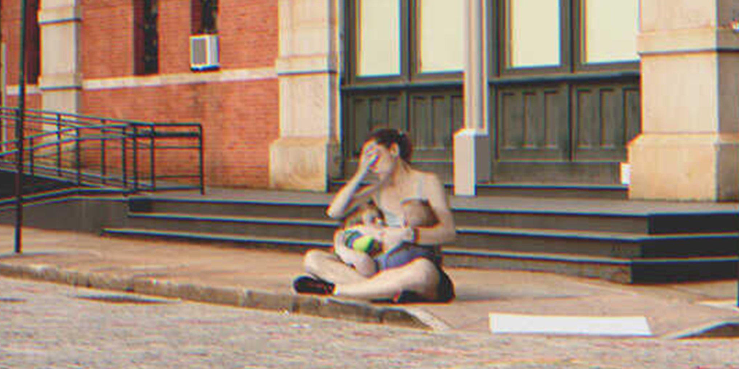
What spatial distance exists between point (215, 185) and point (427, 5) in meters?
4.81

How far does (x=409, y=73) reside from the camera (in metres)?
17.6

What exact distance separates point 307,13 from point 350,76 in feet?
3.59

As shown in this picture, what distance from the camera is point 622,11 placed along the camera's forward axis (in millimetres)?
15169

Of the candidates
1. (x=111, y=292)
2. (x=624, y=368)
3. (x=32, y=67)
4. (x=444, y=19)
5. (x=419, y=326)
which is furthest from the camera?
(x=32, y=67)

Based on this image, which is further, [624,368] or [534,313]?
[534,313]

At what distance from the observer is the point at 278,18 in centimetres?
1890

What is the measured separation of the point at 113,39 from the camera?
2170cm

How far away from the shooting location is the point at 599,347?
847 centimetres

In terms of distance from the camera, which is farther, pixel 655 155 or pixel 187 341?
pixel 655 155

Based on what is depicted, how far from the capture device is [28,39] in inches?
944

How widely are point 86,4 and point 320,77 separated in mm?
5614

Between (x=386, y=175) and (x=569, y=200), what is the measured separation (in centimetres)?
549

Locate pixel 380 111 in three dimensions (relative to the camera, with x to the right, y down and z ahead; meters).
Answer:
(0.15, -1.01, 18.14)

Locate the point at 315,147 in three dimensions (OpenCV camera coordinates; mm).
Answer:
(-750, -521, 18388)

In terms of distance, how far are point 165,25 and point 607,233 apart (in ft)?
34.8

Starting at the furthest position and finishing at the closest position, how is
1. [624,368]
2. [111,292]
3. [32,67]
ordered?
[32,67]
[111,292]
[624,368]

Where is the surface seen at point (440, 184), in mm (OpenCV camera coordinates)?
(536, 1, 9978)

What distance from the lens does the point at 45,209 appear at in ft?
60.0

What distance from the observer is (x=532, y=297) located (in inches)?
415

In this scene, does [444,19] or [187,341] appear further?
[444,19]

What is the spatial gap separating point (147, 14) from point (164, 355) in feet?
46.5

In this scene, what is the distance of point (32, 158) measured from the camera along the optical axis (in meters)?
18.6
